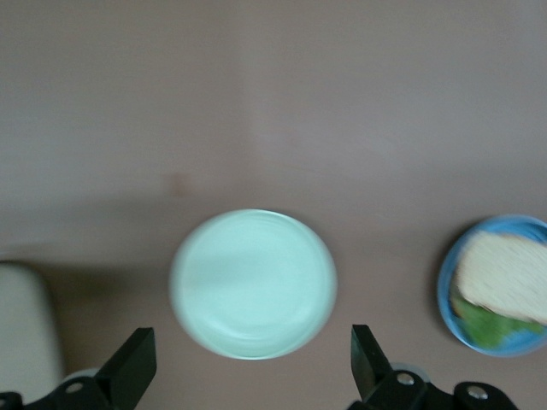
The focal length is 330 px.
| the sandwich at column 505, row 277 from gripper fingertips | 17 in |
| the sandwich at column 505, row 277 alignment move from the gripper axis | 13 in to the right / 2 in down |
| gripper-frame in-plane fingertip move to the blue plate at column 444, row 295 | 10 in to the right / 3 in down |
